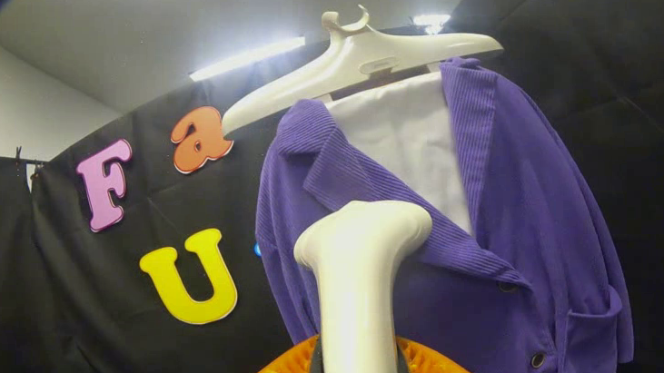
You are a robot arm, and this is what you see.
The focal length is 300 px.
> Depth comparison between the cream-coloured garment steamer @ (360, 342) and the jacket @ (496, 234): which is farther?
the jacket
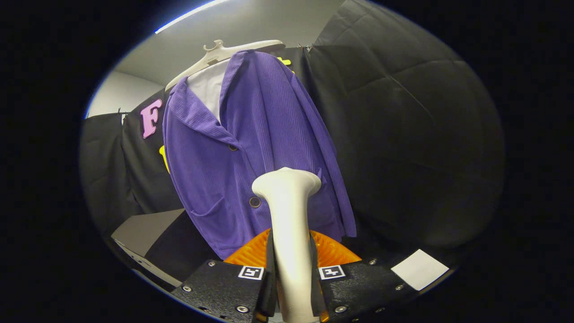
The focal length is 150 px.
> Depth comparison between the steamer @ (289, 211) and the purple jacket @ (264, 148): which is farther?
the purple jacket
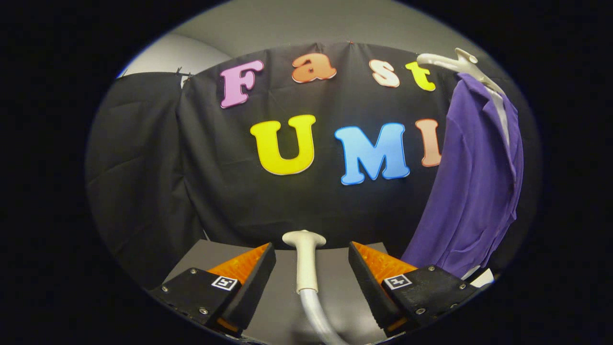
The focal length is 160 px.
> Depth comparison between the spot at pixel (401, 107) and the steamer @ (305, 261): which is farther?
the spot at pixel (401, 107)
